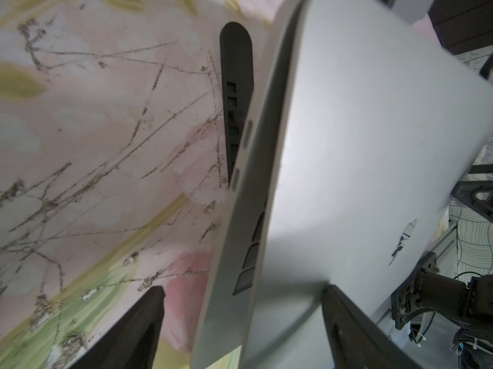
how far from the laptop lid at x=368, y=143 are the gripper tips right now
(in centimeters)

About 7.9 centimeters from the laptop lid at x=368, y=143.

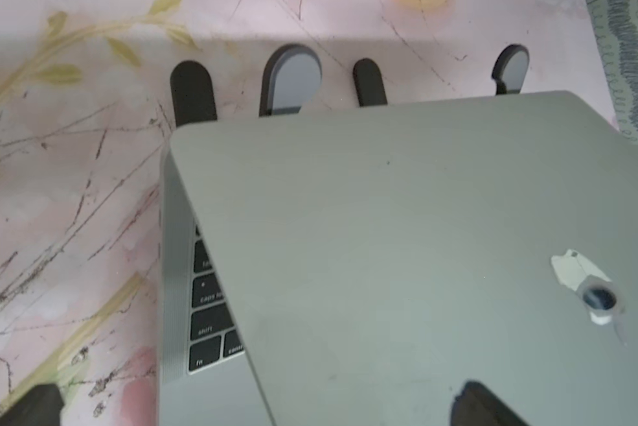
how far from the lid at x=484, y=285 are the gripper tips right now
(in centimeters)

About 11.0 centimeters from the lid at x=484, y=285.

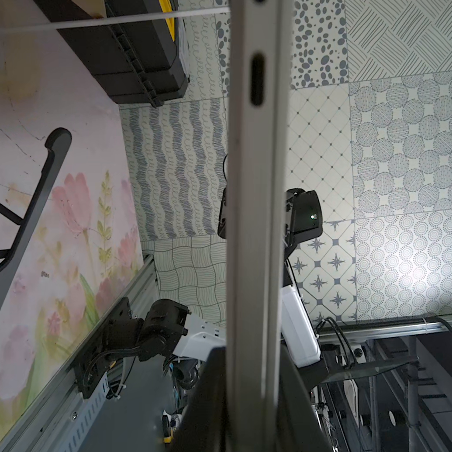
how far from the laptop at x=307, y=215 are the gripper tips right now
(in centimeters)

About 39.4 centimeters from the laptop at x=307, y=215.

